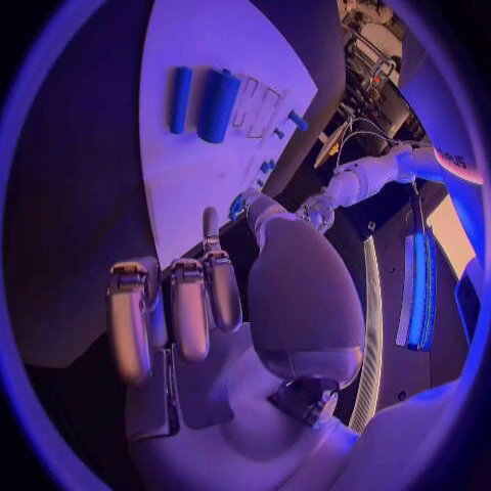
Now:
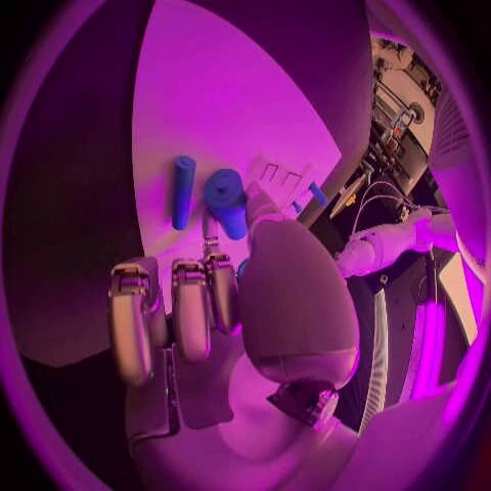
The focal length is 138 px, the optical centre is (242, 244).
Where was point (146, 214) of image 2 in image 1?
[147, 120]
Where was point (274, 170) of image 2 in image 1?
[255, 85]
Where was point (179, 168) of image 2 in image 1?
[181, 68]
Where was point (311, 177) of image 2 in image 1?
[291, 103]
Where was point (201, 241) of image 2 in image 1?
[194, 161]
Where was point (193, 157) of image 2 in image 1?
[189, 67]
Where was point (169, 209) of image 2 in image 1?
[167, 116]
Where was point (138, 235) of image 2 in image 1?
[137, 147]
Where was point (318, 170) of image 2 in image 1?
[297, 100]
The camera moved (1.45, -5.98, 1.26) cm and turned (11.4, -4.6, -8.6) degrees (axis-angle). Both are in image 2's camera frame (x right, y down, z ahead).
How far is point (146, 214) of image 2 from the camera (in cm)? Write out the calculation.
In image 1: (147, 120)
Lens distortion: too large to triangulate
Estimated depth ≈ 9.4 cm
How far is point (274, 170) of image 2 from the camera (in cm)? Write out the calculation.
In image 1: (255, 85)
Lens distortion: too large to triangulate
Estimated depth ≈ 13.7 cm
